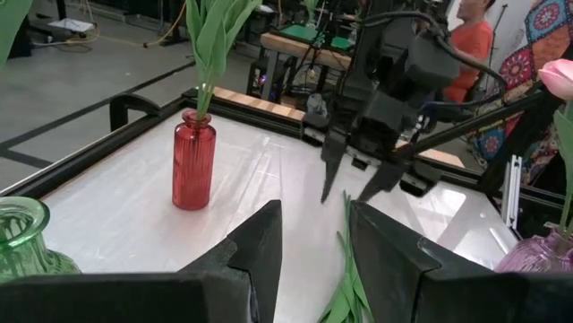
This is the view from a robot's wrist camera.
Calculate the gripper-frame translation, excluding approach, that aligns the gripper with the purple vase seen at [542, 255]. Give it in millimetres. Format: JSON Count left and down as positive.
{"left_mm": -285, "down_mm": 159}

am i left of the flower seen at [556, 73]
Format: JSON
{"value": true}

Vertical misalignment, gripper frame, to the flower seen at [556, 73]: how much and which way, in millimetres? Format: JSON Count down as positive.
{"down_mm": -42}

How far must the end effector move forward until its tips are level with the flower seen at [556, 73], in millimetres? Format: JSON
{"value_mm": 235}

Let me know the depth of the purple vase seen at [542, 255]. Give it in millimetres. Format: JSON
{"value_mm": 336}

